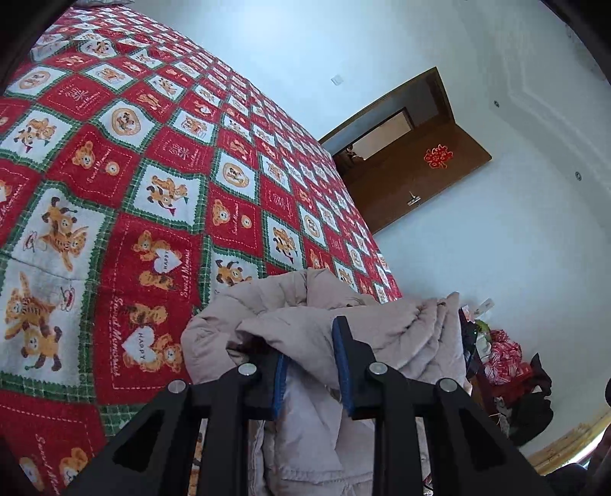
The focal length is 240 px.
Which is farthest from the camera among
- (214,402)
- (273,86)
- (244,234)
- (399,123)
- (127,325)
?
(399,123)

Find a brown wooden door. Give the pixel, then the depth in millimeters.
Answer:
[416,164], 2367 millimeters

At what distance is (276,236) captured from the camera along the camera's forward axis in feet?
1.16

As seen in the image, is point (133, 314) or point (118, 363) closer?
point (118, 363)

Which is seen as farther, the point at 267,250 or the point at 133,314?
the point at 267,250

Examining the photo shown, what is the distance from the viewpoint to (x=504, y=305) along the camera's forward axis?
1489 millimetres

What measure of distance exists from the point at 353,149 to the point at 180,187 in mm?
4757

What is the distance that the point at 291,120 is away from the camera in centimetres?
108.4

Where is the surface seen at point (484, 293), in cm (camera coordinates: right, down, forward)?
(158.4, 27.2, 165.8)

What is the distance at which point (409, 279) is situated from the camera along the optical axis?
7.255 ft

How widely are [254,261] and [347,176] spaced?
9.796 ft

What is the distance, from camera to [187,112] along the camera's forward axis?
32.8 cm

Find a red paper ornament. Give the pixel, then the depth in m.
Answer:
[438, 157], 2.207 m

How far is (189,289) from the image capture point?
0.639 feet

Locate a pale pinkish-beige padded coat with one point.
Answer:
(306,317)

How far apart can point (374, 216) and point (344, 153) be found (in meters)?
2.49

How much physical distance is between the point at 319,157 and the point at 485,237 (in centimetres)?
185.7

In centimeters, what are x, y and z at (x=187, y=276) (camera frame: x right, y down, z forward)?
(-11.2, 1.3, 19.9)

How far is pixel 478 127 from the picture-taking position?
1803 mm

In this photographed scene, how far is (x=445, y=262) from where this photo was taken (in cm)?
201.6
